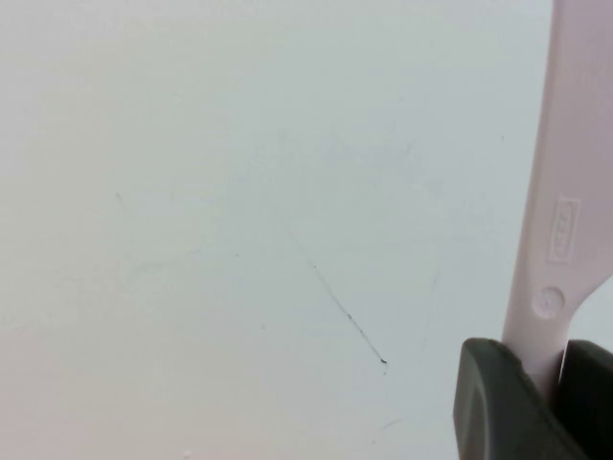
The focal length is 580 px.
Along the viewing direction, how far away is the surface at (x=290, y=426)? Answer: About 32cm
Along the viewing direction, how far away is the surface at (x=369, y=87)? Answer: About 29cm
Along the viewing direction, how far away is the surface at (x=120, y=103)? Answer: About 25cm
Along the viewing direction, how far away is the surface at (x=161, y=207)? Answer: About 27cm
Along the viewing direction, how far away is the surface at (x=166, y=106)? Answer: About 26cm
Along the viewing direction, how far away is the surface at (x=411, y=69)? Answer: About 30cm
